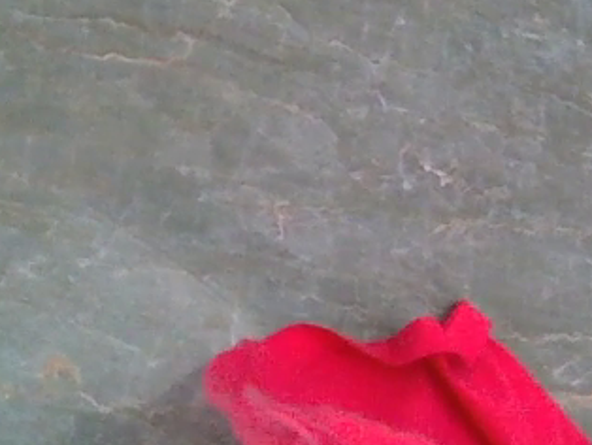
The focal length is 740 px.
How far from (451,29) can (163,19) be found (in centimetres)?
18.9

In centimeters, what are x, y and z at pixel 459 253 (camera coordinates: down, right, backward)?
(1.9, 9.9, -44.5)

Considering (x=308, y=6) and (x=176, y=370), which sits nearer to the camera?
(x=176, y=370)

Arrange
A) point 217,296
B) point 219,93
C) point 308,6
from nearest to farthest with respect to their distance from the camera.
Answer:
1. point 217,296
2. point 219,93
3. point 308,6

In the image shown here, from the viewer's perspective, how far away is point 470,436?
15.68 inches

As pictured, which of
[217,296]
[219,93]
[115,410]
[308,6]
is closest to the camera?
[115,410]

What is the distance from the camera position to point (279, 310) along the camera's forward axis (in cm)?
40.6

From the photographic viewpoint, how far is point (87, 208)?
1.295 feet

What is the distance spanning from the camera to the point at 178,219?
15.97 inches

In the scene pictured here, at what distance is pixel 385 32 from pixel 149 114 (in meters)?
0.162

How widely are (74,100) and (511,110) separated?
0.898 feet

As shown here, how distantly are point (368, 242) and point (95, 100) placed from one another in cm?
17.2

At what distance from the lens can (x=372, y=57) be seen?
467mm

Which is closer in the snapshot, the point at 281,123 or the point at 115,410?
the point at 115,410

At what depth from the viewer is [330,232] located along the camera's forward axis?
42.7 cm

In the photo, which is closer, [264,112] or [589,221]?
[264,112]

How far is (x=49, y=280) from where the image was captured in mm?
380

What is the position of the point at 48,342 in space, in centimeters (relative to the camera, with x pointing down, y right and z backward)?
(5.9, -12.1, -37.1)

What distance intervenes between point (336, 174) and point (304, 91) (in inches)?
2.16

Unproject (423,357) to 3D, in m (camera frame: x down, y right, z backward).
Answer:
(0.073, 0.070, -0.400)

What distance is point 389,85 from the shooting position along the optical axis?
0.464 m

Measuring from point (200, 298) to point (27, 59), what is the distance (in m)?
0.160

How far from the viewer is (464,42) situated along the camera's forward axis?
490 millimetres
